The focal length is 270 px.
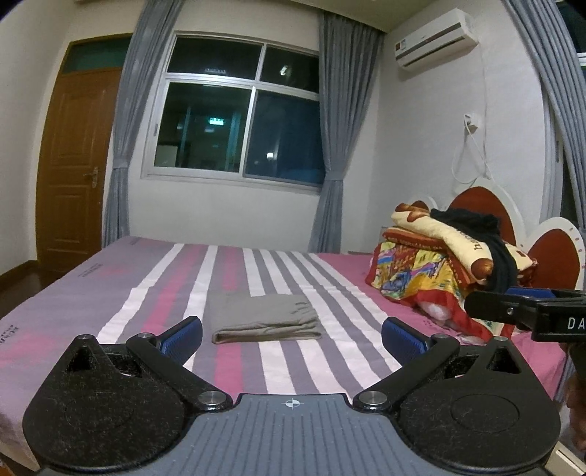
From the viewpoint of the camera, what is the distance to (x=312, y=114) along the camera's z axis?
2376 millimetres

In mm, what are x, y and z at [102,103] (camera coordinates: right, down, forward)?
(-1723, -1361, 1704)

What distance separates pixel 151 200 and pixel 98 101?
1.12 meters

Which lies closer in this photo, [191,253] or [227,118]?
[191,253]

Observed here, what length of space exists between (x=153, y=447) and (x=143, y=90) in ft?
8.24

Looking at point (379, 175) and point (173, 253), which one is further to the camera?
point (379, 175)

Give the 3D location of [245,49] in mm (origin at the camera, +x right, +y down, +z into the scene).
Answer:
(-473, -1974, 2044)

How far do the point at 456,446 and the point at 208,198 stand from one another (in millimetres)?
2397

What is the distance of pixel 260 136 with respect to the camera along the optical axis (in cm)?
230.9

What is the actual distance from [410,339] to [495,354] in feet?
0.13

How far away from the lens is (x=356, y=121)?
2.38 meters

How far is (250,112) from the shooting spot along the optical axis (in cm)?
222.6

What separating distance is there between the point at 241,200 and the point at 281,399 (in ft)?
7.79

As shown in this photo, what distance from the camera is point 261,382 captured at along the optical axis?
513 mm

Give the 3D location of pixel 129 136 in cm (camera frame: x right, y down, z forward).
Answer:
(-134.7, -96.6, 178.2)

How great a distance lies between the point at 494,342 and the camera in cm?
7.7

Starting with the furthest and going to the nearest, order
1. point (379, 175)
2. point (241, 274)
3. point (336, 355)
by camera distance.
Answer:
point (379, 175) → point (241, 274) → point (336, 355)

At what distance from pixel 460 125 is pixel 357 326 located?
1527 millimetres

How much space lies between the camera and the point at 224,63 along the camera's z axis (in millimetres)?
2031

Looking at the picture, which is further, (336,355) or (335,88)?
(335,88)

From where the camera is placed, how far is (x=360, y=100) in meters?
2.33

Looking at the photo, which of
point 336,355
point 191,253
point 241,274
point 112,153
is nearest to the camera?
point 336,355

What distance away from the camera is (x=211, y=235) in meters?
2.31
